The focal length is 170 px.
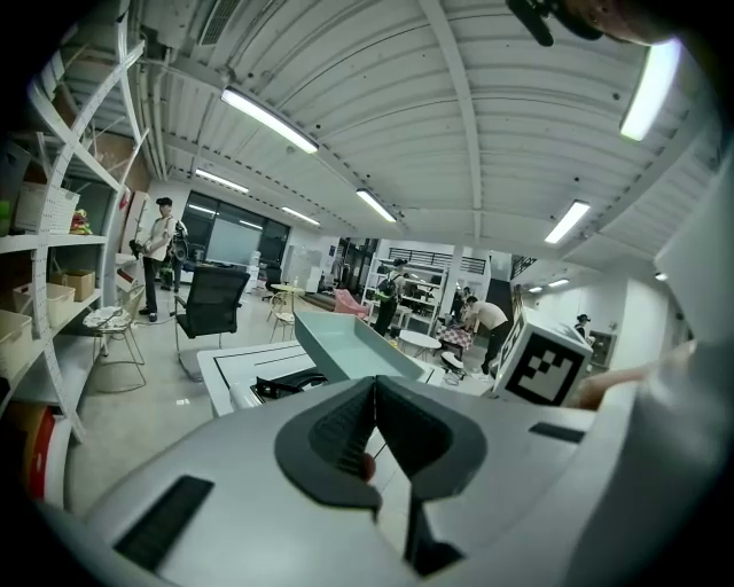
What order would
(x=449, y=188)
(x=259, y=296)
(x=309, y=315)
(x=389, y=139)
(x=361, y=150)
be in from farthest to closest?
1. (x=259, y=296)
2. (x=449, y=188)
3. (x=361, y=150)
4. (x=389, y=139)
5. (x=309, y=315)

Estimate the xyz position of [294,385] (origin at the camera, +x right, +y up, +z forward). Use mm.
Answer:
(-150, -188, 308)

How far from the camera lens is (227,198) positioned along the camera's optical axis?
3537 millimetres

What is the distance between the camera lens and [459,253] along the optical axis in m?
3.853

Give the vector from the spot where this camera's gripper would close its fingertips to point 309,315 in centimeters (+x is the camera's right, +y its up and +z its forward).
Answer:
(-11.3, 1.2, 18.3)

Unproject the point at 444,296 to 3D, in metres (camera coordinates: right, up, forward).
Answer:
(1.815, -0.096, 3.960)

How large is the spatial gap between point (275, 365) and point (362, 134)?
2513mm

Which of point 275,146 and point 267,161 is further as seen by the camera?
point 267,161

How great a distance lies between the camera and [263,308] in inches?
142.04

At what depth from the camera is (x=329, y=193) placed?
11.268 ft

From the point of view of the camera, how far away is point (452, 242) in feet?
12.627

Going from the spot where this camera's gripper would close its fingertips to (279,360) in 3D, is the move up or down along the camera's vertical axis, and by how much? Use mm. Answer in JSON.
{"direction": "down", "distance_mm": 180}

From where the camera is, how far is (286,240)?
185.35 inches

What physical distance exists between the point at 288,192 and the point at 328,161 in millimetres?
1994

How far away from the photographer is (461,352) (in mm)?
2971

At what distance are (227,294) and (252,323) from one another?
1.731m

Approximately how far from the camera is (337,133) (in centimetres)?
173.2

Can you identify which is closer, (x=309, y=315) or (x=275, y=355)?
(x=309, y=315)

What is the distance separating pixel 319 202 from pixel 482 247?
4.088 metres

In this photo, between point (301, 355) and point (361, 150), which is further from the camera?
point (361, 150)

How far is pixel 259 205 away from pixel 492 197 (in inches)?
210.00

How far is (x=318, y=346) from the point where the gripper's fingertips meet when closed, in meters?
0.148

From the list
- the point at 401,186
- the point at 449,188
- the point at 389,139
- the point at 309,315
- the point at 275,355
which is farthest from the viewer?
the point at 401,186

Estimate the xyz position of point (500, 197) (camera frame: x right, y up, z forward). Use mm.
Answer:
(2020, 1455, 2080)

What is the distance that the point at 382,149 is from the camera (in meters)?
1.911

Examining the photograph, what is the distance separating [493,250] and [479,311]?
1.759 meters

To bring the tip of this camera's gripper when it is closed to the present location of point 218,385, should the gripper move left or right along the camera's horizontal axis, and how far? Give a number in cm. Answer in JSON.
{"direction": "left", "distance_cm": 37.7}
